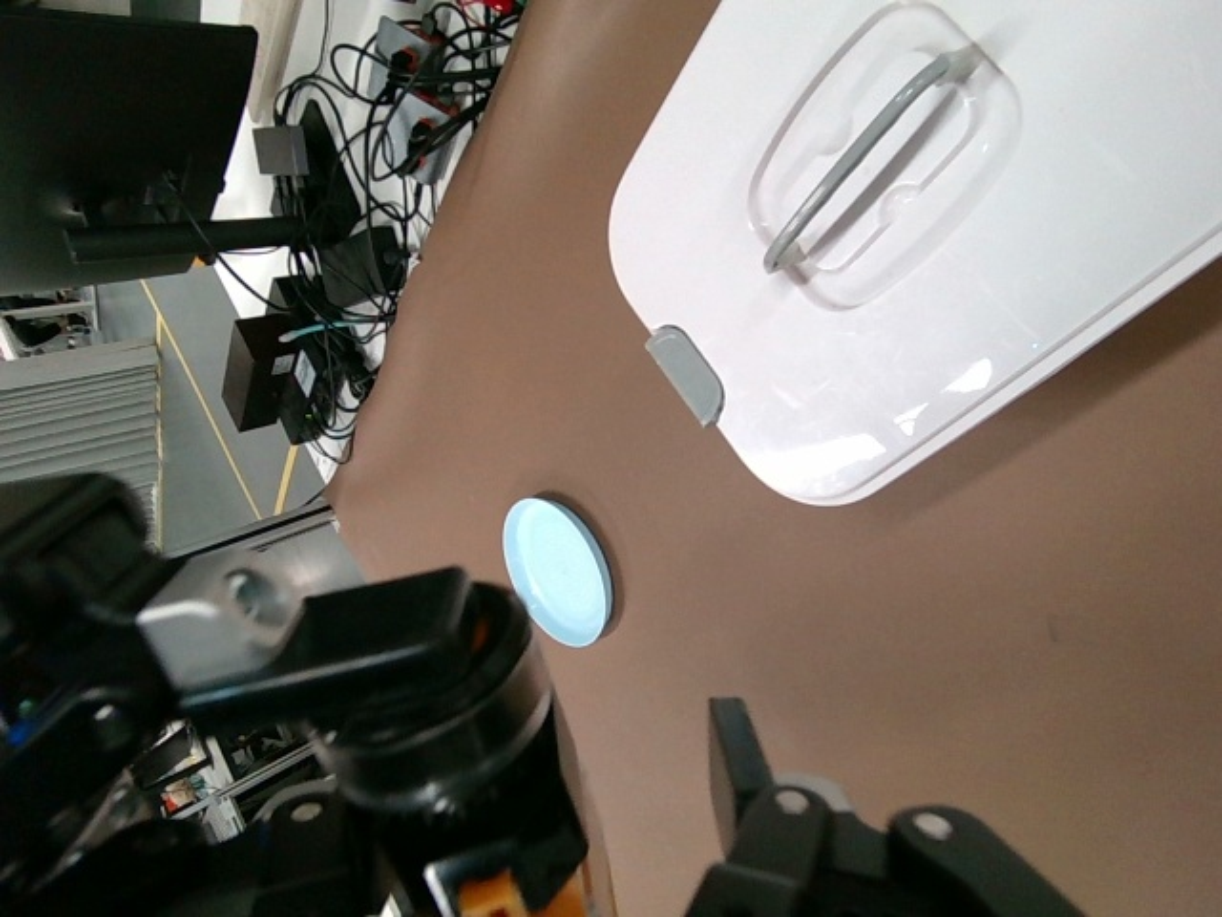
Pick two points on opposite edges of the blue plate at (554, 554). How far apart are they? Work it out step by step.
Actual size ~ 18.0 cm
Edges: (519, 503), (598, 636)
Size in the image = sqrt((598 - 519)**2 + (636 - 503)**2) = 155 px
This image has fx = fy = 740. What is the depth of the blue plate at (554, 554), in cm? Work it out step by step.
Depth = focal length * actual size / size in the image = 740 * 18.0 / 155 = 85.9 cm
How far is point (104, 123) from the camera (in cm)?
79.4
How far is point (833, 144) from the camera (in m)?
0.35
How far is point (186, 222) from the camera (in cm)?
96.2
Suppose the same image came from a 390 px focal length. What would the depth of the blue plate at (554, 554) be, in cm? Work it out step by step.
Depth = focal length * actual size / size in the image = 390 * 18.0 / 155 = 45.3 cm
